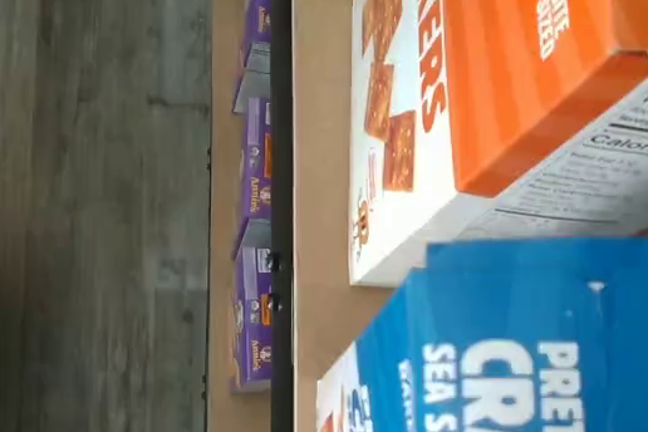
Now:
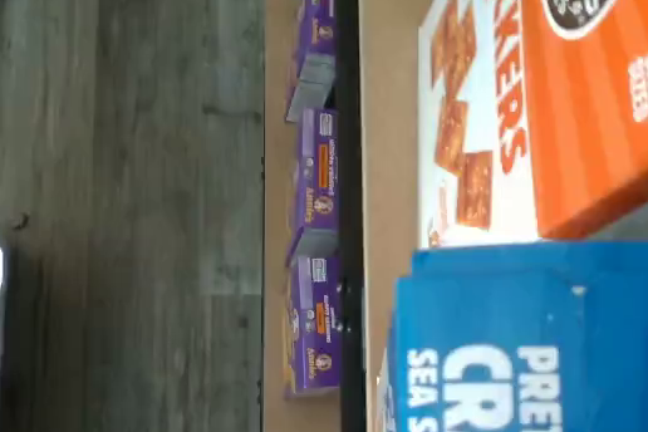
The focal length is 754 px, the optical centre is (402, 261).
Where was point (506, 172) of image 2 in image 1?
[427, 130]
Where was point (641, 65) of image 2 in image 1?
[547, 1]
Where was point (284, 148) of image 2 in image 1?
[231, 140]
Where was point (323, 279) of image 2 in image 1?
[268, 270]
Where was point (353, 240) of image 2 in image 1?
[285, 215]
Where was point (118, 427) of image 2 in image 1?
[56, 425]
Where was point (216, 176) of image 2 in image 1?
[161, 168]
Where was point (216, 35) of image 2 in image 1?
[162, 25]
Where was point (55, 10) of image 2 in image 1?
out of view
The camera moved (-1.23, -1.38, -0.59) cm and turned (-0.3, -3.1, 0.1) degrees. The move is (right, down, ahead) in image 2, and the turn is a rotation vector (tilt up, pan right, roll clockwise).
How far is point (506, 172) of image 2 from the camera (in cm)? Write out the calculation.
Same point in image 1: (427, 130)
Lens distortion: small
Corrected for the turn = (427, 130) rotated by (0.3, 3.1, -0.1) degrees = (468, 125)
Disparity in y = 125 - 172 = -47 px
Pixels from centre = 125 - 261 = -136 px
Depth = (focal length * move down - pixels from centre * move ahead) / disparity = (754 * (-1.38) - (-136) * (-0.59)) / (-47) = (-1040.52 - 80.24) / (-47) = -1120.76 / (-47) = 23.8 cm
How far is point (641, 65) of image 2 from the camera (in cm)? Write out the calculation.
Same point in image 1: (547, 1)
Lens distortion: small
Corrected for the turn = (547, 1) rotated by (0.3, 3.1, -0.1) degrees = (590, -7)
Disparity in y = -7 - 65 = -72 px
Pixels from centre = -7 - 261 = -268 px
Depth = (focal length * move down - pixels from centre * move ahead) / disparity = (754 * (-1.38) - (-268) * (-0.59)) / (-72) = (-1040.52 - 158.12) / (-72) = -1198.64 / (-72) = 16.6 cm
